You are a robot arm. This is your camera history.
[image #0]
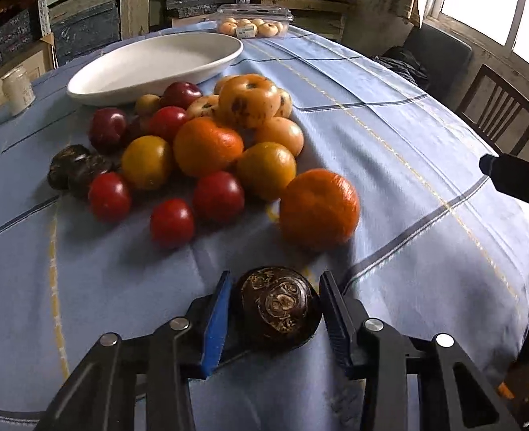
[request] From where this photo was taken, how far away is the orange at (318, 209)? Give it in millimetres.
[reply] 111 mm.
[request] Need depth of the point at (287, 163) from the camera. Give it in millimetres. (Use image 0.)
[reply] 138 mm.
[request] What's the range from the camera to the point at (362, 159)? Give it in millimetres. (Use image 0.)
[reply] 193 mm.
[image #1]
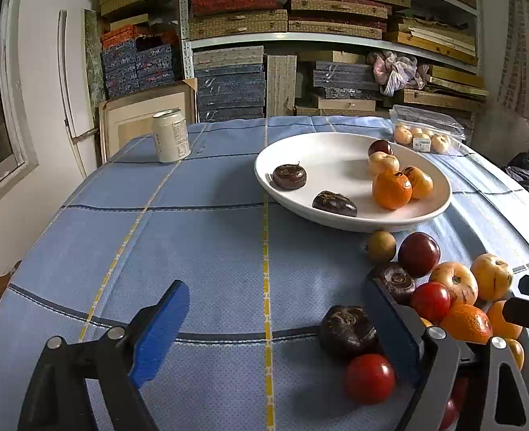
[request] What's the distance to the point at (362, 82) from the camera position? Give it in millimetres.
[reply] 1169 mm.
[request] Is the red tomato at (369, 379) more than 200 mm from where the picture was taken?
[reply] No.
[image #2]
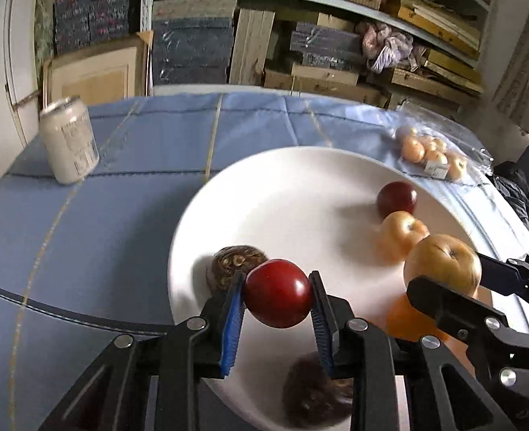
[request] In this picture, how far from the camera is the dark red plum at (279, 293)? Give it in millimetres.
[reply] 98 mm.
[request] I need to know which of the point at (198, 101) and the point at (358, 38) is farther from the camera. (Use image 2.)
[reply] The point at (358, 38).
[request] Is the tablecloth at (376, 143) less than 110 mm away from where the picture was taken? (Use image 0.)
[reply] No.
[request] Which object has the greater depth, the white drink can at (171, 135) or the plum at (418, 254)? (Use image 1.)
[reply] The white drink can.
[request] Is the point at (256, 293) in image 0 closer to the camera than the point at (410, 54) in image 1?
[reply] Yes.
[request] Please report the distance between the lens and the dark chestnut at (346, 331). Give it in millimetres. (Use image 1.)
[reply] 131 mm.
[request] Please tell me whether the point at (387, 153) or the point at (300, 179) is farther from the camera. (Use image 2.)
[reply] The point at (387, 153).
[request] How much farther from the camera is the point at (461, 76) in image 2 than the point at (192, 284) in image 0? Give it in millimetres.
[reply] 780 mm.
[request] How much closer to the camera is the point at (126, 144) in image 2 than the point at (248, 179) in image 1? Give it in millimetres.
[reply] 65 mm.
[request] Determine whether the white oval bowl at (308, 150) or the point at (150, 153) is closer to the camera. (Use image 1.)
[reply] The white oval bowl at (308, 150).
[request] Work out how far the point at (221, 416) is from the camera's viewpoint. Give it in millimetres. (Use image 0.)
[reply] 81 mm.
